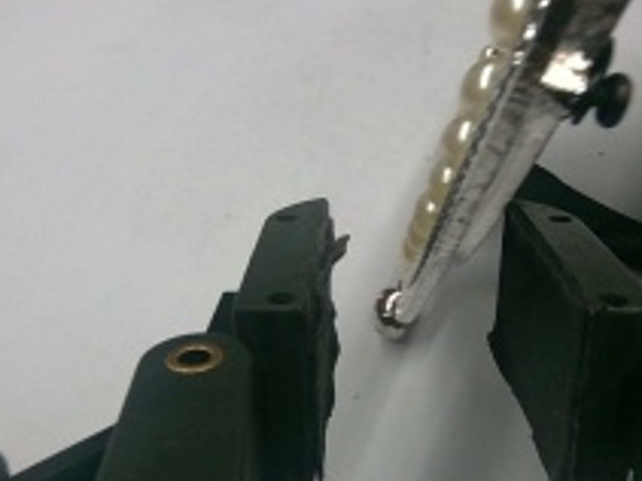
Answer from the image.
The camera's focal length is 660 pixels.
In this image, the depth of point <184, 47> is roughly 9.9 inches.
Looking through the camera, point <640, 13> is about 8.3 inches away.
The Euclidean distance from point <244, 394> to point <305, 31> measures 7.6 inches.
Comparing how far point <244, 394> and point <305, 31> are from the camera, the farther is point <305, 31>.
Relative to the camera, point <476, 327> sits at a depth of 5.8 inches.
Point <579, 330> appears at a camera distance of 3.0 inches.
